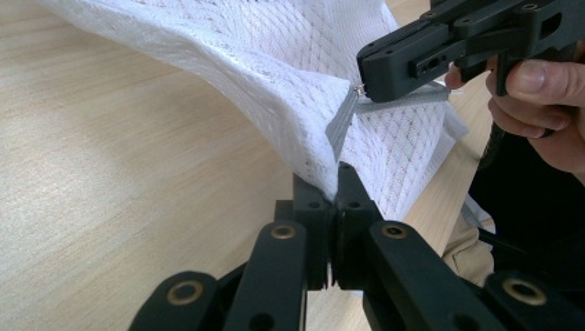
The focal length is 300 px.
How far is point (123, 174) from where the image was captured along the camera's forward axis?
0.376 feet

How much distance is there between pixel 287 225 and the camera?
0.247ft

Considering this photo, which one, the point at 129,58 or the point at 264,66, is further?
the point at 129,58

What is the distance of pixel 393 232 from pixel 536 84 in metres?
0.125

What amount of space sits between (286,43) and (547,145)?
0.585 ft

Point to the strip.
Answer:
(341,124)

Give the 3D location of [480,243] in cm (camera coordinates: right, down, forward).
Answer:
(19.1, 7.9, 30.1)

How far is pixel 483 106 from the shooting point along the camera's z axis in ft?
1.311

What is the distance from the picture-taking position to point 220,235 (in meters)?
0.130

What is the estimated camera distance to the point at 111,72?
12.3 centimetres

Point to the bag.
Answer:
(276, 62)

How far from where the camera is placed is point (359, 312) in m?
0.163

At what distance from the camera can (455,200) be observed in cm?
27.1

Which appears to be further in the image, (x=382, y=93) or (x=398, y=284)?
(x=382, y=93)

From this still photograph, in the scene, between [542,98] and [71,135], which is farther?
[542,98]

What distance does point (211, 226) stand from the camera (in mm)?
129

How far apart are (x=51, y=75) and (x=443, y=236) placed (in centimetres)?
26.4

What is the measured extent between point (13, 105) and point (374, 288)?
12.8 centimetres

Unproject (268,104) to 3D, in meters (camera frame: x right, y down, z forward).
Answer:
(-0.008, -0.020, 0.096)
